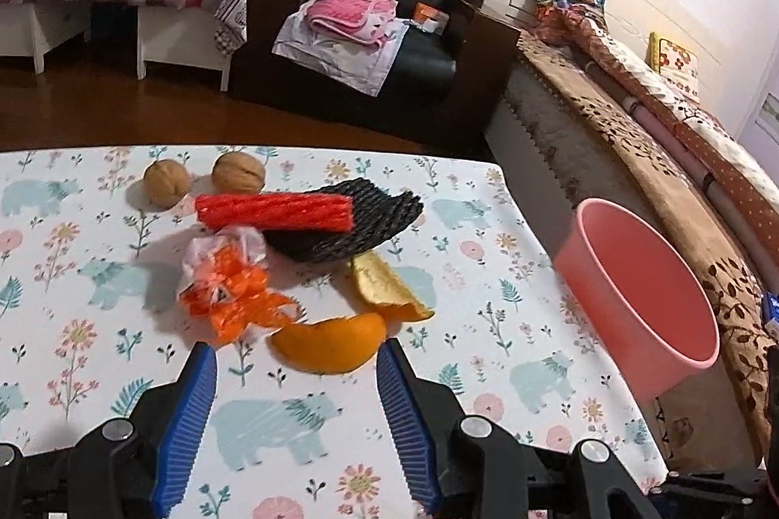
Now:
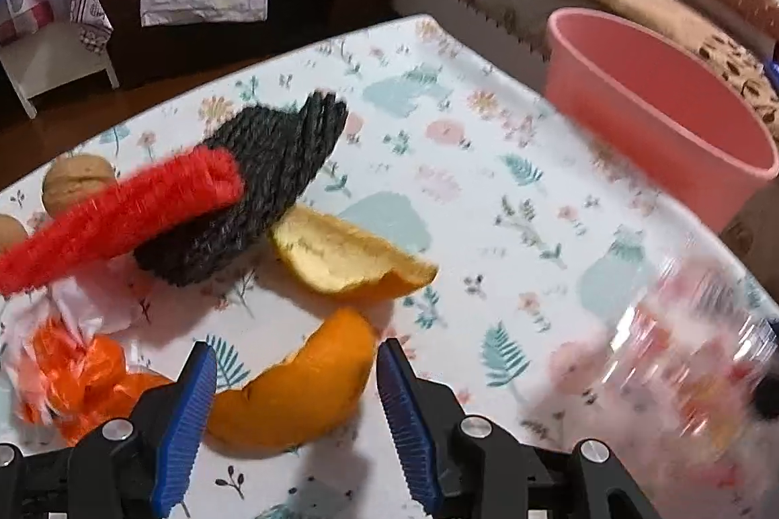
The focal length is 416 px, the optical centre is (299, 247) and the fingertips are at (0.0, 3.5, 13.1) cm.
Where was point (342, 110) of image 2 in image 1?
[419, 209]
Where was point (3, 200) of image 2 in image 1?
[172, 152]
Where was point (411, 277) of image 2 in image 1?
[418, 310]
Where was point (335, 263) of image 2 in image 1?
[379, 291]
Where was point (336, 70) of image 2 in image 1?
[422, 180]
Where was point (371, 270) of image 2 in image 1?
[398, 301]
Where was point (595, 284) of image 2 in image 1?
[524, 374]
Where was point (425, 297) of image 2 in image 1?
[420, 331]
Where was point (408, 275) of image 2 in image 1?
[418, 309]
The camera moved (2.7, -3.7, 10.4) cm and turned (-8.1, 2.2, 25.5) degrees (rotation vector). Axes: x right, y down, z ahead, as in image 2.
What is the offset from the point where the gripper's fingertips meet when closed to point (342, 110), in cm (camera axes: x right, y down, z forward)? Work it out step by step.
Same point in image 1: (419, 209)
Lens distortion: too large to triangulate
Depth: about 15.7 cm
Right of the camera: about 1.7 cm
Down from the camera: about -5.4 cm
From the fingertips = (right, down, depth) - fingertips = (1.7, -5.4, 15.7) - (0.0, 3.5, 13.1) = (1.7, -8.9, 2.6) cm
Between the fingers? no
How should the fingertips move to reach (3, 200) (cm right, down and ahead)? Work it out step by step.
Same point in image 1: (172, 152)
Lens distortion: too large to triangulate
Depth: about 19.7 cm
Right of the camera: about -17.3 cm
Down from the camera: about -2.7 cm
From the fingertips = (right, down, depth) - fingertips = (-17.3, -2.7, 19.7) - (0.0, 3.5, 13.1) = (-17.3, -6.2, 6.6) cm
Between the fingers? no
